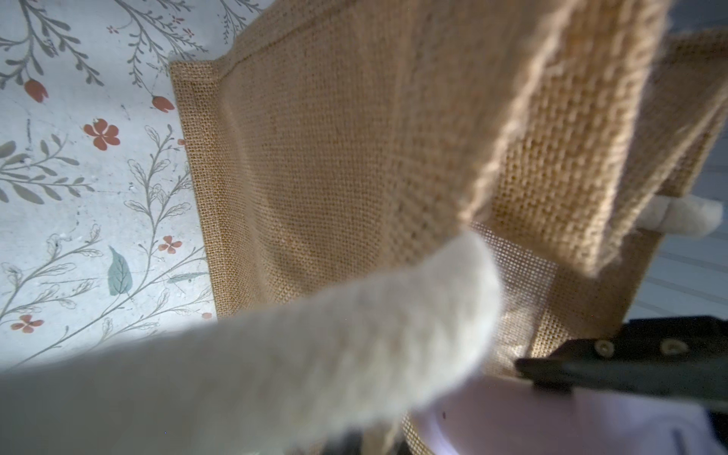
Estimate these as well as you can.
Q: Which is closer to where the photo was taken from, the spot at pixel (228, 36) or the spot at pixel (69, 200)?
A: The spot at pixel (69, 200).
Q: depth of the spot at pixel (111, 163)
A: Roughly 6.8 inches.
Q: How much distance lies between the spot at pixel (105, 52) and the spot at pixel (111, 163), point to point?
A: Roughly 2.5 inches.
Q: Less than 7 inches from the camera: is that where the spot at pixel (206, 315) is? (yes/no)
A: No.
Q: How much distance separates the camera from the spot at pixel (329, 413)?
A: Roughly 2.6 inches.
